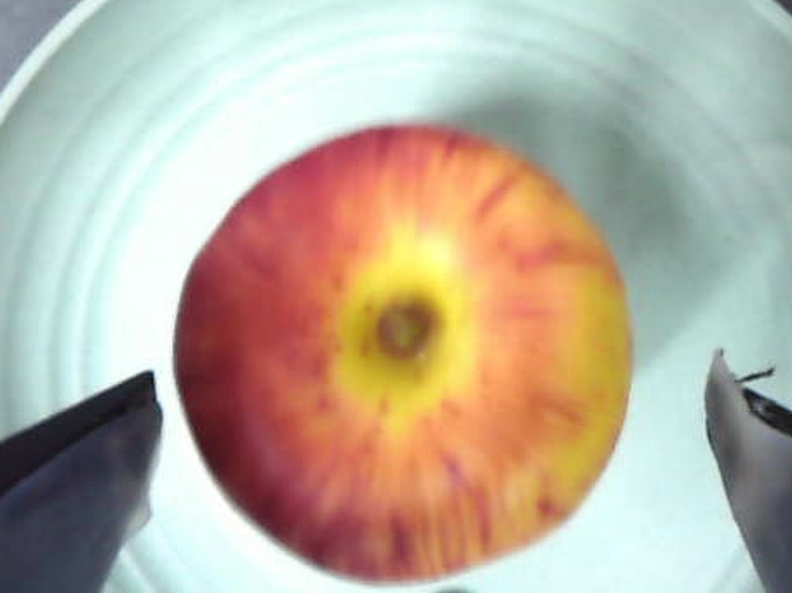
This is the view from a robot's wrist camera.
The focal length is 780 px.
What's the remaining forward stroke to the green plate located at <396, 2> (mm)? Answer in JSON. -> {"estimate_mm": 61}
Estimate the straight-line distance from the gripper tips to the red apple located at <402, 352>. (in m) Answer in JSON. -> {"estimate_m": 0.031}
